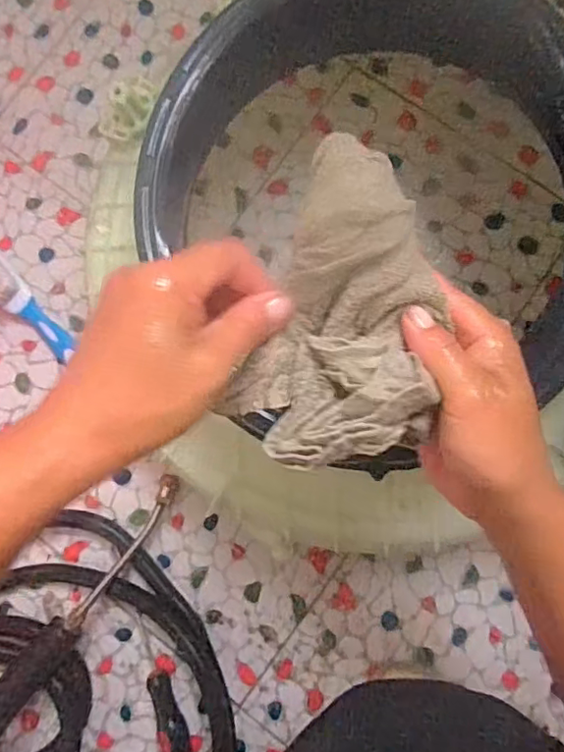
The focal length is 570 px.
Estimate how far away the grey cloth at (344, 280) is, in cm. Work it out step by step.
Edge pixels: (391, 161), (274, 460)
Physical span ≈ 14.7 cm
Span in pixels = √((391 - 274)² + (460 - 161)²) = 321 px
Distance from the camera = focal length · physical span / span in pixels = 570 · 14.7 / 321 = 26.1 cm
